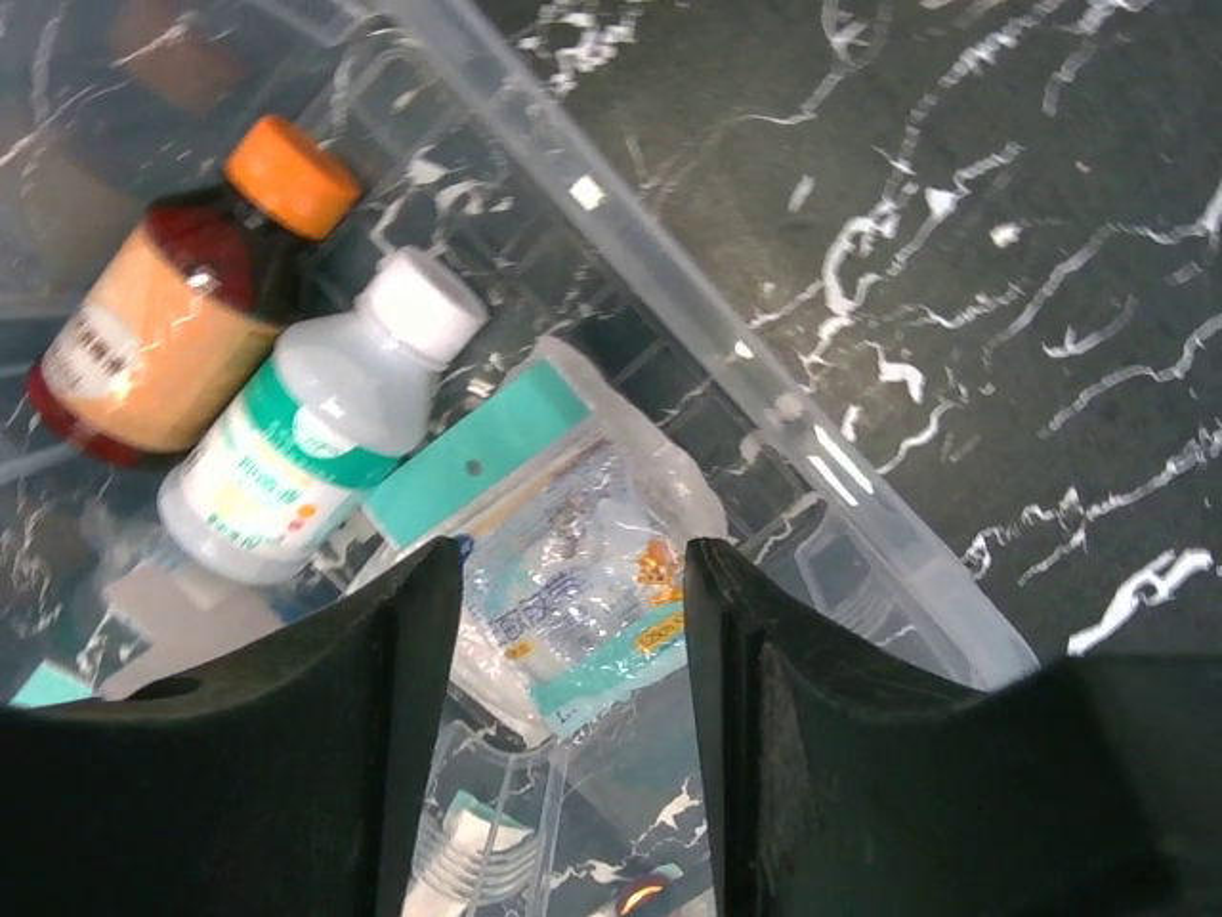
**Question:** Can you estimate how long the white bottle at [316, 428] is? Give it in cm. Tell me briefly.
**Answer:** 10.4 cm end to end.

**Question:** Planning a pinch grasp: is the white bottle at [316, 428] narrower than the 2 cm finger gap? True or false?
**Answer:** False.

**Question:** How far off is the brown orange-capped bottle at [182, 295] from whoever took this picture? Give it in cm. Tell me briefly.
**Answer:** Maybe 18.5 cm.

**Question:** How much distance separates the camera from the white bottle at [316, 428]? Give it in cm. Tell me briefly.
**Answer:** About 19.1 cm from the camera.

